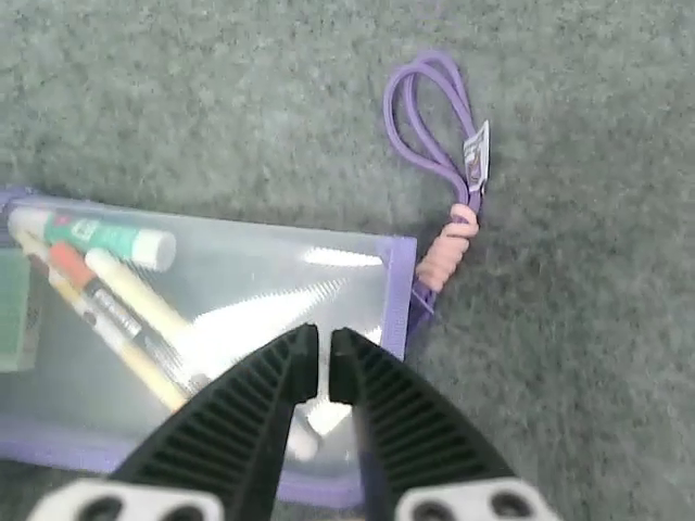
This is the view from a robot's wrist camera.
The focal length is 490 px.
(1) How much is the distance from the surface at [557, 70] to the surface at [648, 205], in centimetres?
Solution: 8cm.
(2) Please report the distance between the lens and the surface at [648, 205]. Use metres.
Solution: 0.24m.
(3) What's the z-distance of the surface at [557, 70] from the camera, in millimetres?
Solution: 260mm.
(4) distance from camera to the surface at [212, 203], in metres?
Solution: 0.26m.
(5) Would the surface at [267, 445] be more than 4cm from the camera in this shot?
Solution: Yes.
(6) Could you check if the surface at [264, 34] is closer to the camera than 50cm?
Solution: Yes.
